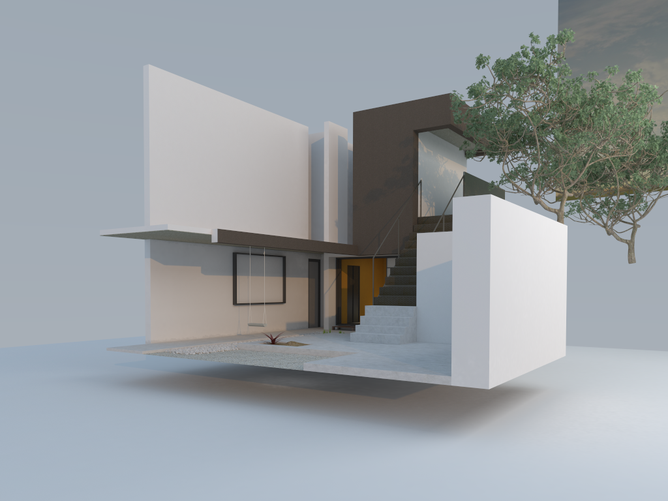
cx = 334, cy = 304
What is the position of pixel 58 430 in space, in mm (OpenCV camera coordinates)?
(-3593, 1642, 7508)

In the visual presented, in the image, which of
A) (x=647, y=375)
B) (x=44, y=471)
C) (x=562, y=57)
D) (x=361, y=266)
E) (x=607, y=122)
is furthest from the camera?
(x=361, y=266)

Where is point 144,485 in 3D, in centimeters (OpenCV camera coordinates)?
(-179, 171, 544)

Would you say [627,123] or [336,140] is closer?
[627,123]

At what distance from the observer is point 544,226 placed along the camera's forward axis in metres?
9.05

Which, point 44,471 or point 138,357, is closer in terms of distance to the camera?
point 44,471

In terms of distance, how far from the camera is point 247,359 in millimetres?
9815

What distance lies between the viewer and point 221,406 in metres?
9.05

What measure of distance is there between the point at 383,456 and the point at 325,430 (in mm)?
1339

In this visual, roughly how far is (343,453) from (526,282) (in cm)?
377

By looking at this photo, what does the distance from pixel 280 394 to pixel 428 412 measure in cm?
278

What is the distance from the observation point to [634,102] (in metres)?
11.0

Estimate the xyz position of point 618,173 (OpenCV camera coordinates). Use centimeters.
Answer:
(803, -372, 1628)

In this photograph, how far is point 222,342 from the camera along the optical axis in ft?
40.5

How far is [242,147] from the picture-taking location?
47.0ft

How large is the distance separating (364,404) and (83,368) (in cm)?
751

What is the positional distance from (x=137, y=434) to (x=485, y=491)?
440cm

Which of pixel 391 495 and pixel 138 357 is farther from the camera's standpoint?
pixel 138 357

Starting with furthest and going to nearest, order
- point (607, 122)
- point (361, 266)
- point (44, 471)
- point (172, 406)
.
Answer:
point (361, 266) → point (607, 122) → point (172, 406) → point (44, 471)

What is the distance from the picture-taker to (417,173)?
14485 millimetres

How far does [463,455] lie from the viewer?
6453 mm

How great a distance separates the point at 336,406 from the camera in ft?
29.7

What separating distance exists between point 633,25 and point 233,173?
57.9 ft
